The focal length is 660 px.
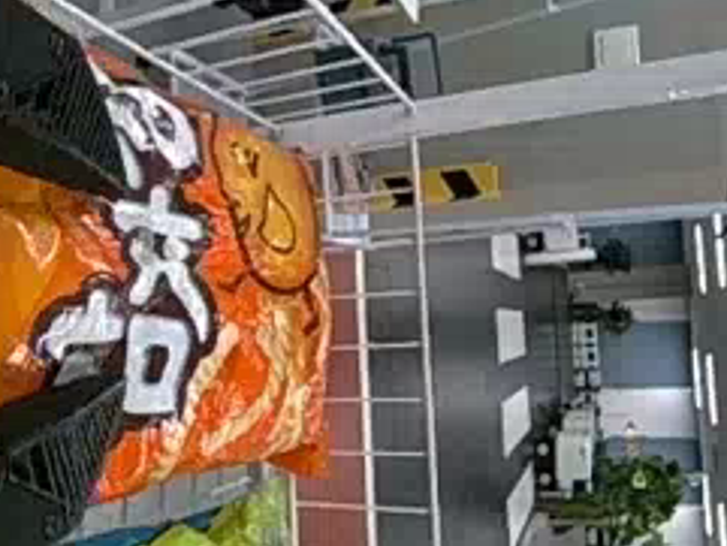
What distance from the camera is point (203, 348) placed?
0.719 ft

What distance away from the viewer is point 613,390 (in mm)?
7849

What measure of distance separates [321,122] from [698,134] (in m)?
1.743

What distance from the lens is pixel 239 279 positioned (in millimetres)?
241

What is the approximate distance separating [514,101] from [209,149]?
157mm

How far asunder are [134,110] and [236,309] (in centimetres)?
7.7

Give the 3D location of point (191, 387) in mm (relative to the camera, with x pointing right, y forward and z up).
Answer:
(-56, 212, -38)

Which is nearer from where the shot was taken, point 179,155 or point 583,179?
point 179,155

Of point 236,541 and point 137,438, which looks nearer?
point 137,438

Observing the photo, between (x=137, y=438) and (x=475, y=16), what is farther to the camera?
(x=475, y=16)

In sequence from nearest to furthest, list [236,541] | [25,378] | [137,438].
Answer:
[25,378], [137,438], [236,541]

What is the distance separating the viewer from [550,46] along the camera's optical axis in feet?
6.404

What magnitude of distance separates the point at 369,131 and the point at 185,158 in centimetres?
14.2

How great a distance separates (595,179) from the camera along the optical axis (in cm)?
188.8

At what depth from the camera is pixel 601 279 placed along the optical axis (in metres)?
7.893

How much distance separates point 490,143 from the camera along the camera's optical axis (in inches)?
78.81

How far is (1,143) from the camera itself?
14.6cm

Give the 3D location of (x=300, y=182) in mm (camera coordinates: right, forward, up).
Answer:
(-29, 296, 41)

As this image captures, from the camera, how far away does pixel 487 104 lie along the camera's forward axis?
12.69 inches

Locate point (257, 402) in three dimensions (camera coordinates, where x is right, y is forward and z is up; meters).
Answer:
(-0.041, 0.251, -0.050)

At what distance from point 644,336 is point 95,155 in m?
8.337

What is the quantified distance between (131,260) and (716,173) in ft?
6.250

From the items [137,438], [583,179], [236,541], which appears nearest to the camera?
[137,438]
